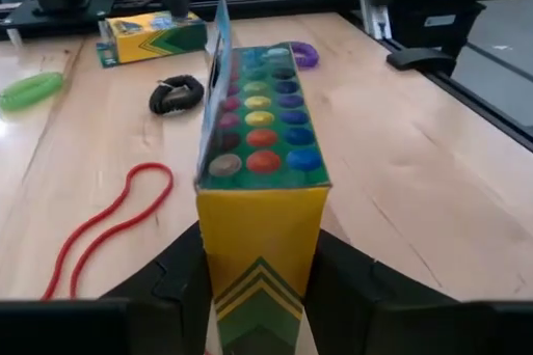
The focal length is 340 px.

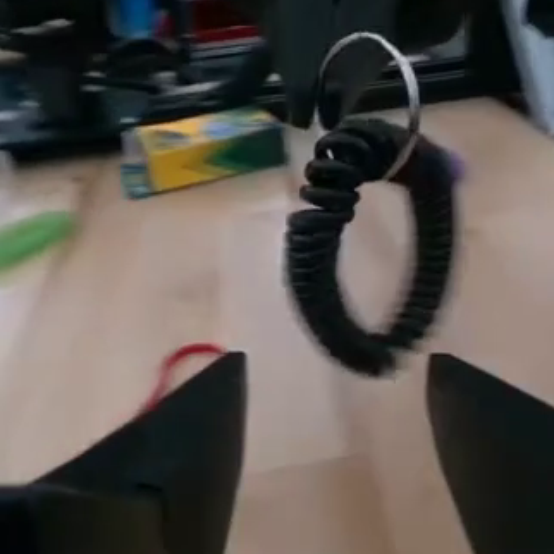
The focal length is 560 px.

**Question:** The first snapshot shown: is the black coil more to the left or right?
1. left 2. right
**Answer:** 1

